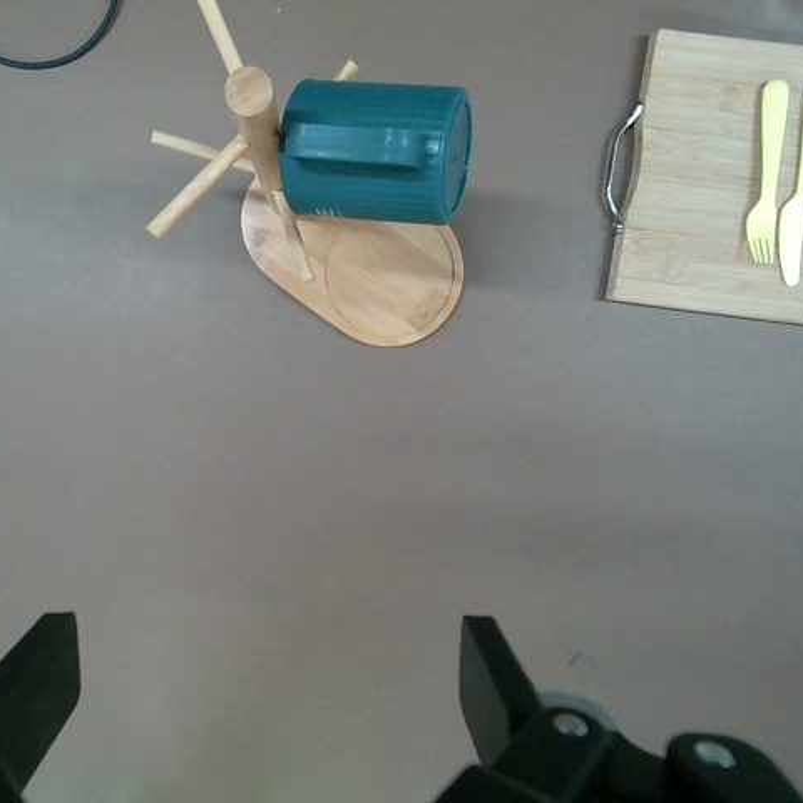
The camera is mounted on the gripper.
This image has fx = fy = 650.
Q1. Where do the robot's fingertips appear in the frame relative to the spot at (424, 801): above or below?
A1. above

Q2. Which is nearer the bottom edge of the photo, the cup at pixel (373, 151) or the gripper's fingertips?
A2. the gripper's fingertips

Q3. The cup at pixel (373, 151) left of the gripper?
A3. no

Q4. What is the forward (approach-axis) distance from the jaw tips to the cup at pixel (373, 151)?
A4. 194 mm

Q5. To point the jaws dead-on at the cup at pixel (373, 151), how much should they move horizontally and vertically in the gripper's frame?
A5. right: 44 mm and up: 182 mm

